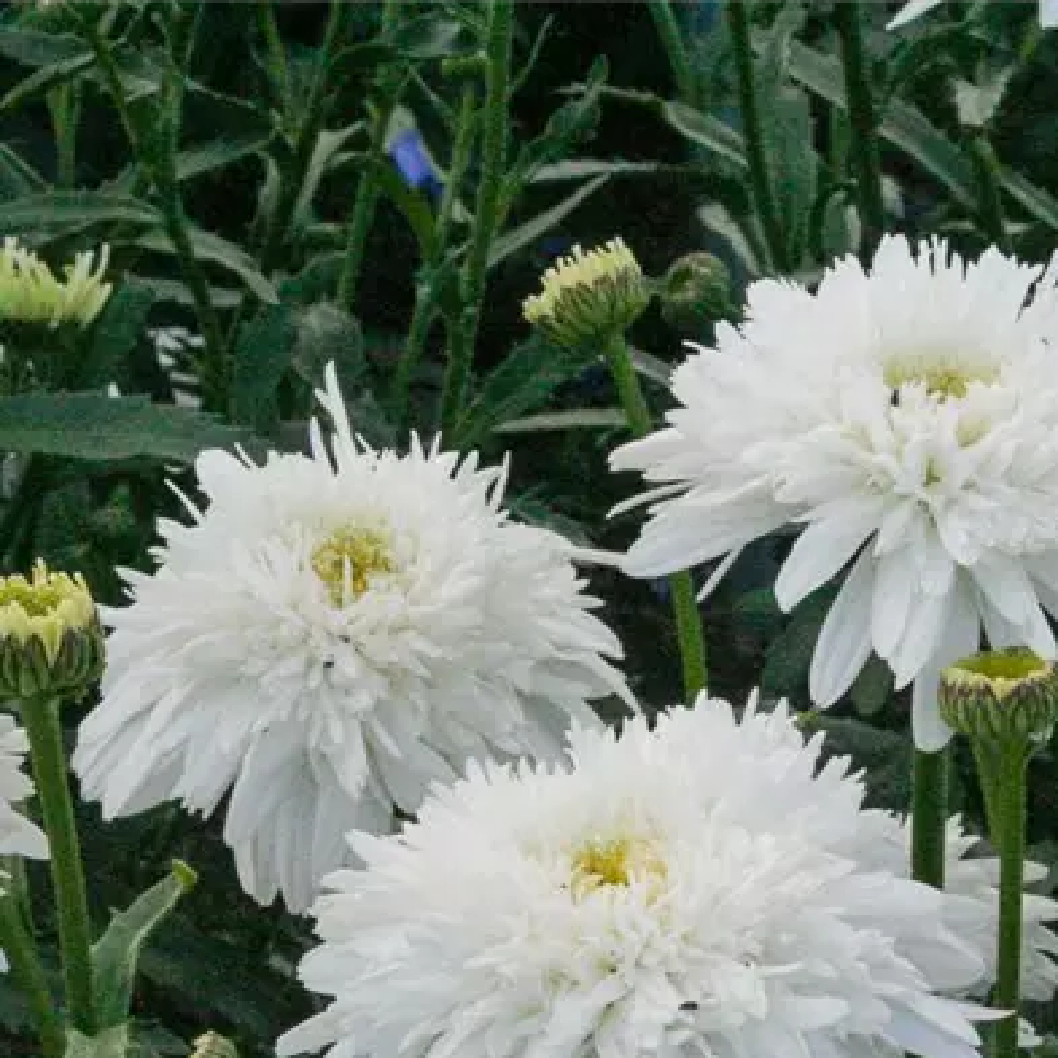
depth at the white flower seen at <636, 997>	619 mm.
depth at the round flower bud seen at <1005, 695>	615 mm.
